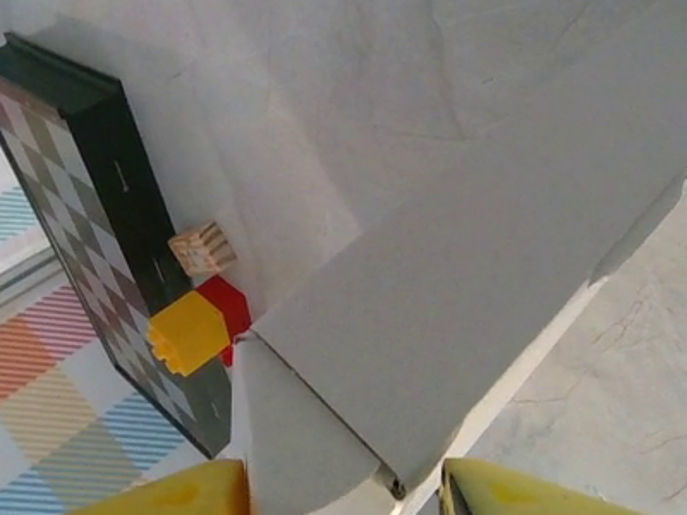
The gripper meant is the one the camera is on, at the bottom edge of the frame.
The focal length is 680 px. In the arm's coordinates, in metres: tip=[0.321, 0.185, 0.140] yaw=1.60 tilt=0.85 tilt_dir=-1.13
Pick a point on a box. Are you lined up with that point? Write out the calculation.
Box: pixel (514, 270)
Spot straight below the gripper: (344, 491)
Error right in the image ≈ -0.002 m
Error up in the image ≈ 0.017 m
Image right, in the arm's axes = (cos(yaw), sin(yaw)) = (cos(1.60), sin(1.60)) = (-0.029, 1.000)
Image up, in the arm's axes = (-sin(yaw), cos(yaw)) = (-1.000, -0.029)
Move = error right × image right + error up × image up = -0.002 × (-0.029, 1.000) + 0.017 × (-1.000, -0.029) = (-0.017, -0.002) m
Target = tip + move = (0.321, 0.185) + (-0.017, -0.002) = (0.304, 0.183) m
Length of the move = √((-0.017)² + (-0.002)²) = 0.017 m
Lined up (within 0.02 m)? 0.017 < 0.02, so yes
